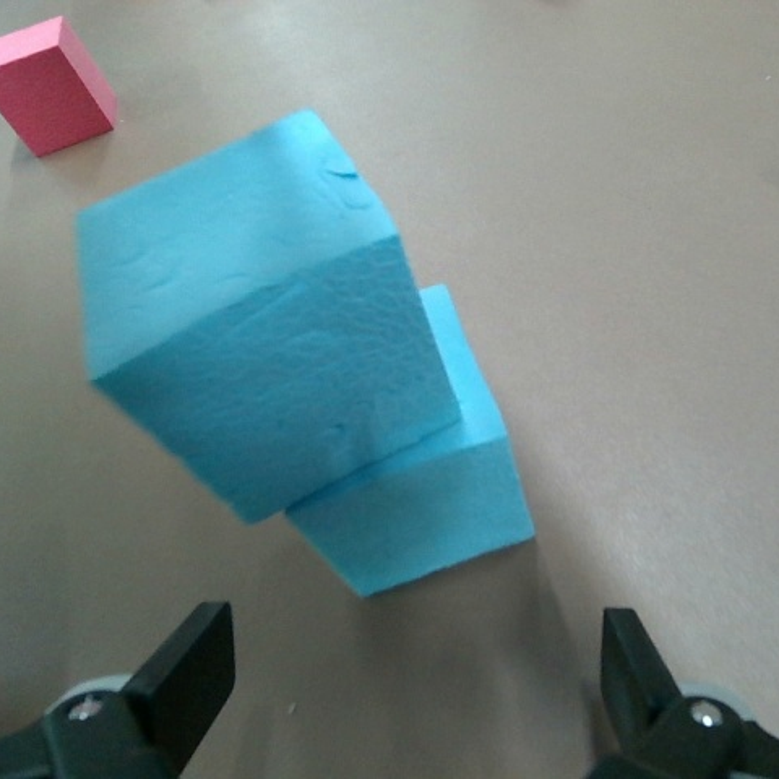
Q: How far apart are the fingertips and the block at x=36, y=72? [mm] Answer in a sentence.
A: The block at x=36, y=72 lies roughly 443 mm from the fingertips.
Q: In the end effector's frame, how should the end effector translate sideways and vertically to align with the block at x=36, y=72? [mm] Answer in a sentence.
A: The sideways and vertical offset from the gripper's axis to the block at x=36, y=72 is 262 mm left and 236 mm up.
